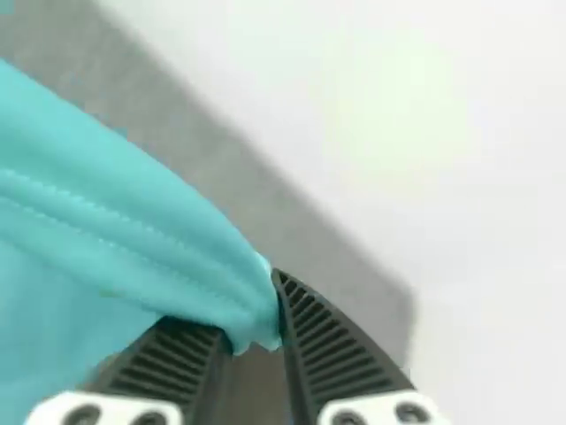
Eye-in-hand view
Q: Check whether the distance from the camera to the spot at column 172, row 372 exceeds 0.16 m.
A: no
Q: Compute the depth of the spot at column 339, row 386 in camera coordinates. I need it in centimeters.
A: 8.4 cm
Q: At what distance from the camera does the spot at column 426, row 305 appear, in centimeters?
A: 62.5 cm
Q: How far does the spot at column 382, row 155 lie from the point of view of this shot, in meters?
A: 0.479 m
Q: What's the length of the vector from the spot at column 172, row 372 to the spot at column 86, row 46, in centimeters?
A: 43.4 cm
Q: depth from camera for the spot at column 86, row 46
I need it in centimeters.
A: 41.7 cm
